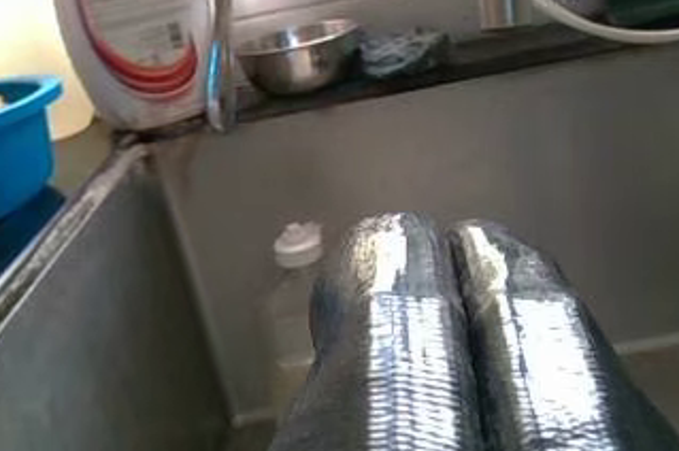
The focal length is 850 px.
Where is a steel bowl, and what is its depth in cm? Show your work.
Location: (301, 60)
Edges: (246, 71), (358, 47)
Apparent size = √((358 − 246)² + (71 − 47)²) = 115 px
True size ≈ 7.4 cm
Depth = focal length × true size / apparent size = 850 × 7.4 / 115 = 54.7 cm
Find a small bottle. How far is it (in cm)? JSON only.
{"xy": [296, 247], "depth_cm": 50.0}
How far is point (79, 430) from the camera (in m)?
0.37
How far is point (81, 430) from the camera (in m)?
0.37
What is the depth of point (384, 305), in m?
0.07
